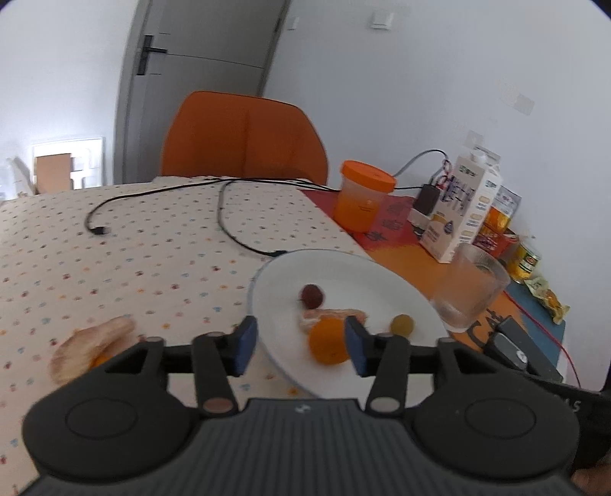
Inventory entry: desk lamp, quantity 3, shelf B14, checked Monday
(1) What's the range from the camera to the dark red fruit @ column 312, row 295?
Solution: 28.1 centimeters
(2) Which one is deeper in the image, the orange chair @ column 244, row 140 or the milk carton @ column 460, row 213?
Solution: the orange chair
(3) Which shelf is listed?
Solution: Shelf B14
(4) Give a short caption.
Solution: Robot gripper over a cluttered table
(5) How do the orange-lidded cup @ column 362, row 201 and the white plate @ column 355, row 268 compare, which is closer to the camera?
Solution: the white plate
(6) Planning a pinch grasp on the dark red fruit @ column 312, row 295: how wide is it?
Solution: 2.4 centimeters
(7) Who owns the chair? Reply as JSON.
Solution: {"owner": null, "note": "can't tell from the photo"}
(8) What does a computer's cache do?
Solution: It keeps frequently used data close at hand so it can be accessed faster.
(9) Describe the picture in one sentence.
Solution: A black robot gripper faces a table with a spotted covering, holding a white plate of small round items, a carton, a clear cup and cables, with an orange chair and a grey door behind.
